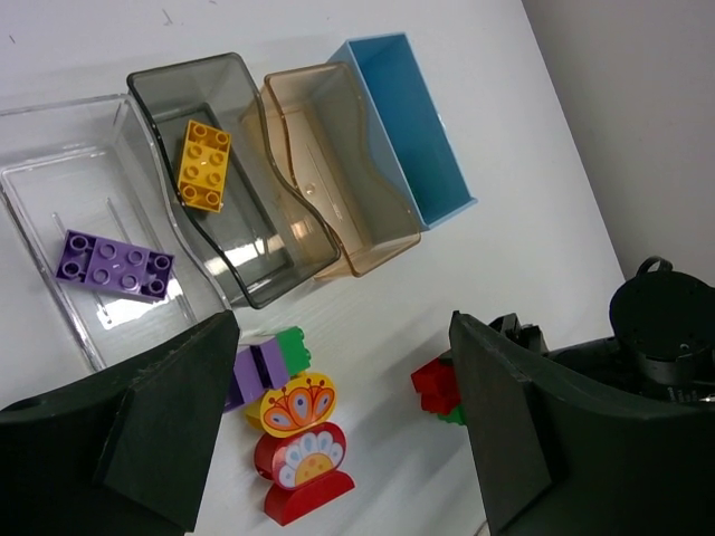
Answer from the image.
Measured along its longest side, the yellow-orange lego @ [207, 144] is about 6.3 cm.
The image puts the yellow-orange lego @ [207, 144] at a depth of 32.5 cm.
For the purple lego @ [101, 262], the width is 3.1 cm.
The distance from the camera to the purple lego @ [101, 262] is 26.8 cm.
